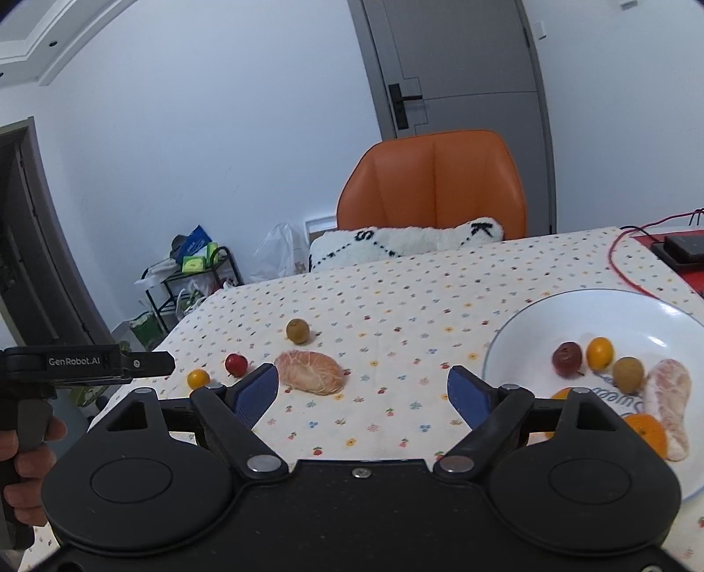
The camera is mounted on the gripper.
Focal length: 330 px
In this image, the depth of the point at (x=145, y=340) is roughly 176.9 centimetres.
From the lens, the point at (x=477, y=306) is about 33.2 centimetres away.
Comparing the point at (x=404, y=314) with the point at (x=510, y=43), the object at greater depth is the point at (x=510, y=43).
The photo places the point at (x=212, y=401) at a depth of 7.8 centimetres.
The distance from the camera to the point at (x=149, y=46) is 122.8 centimetres.
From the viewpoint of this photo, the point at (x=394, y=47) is 124.7 centimetres away.
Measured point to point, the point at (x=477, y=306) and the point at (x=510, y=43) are 161.7 centimetres apart.
